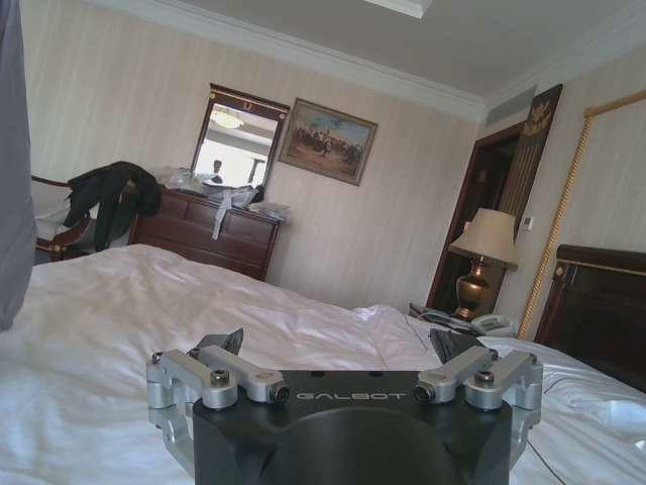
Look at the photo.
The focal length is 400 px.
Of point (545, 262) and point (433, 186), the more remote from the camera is point (433, 186).
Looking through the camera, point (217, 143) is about 3.66 meters away.
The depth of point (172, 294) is 1.22 meters.
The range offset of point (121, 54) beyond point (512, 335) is 1.40 meters.
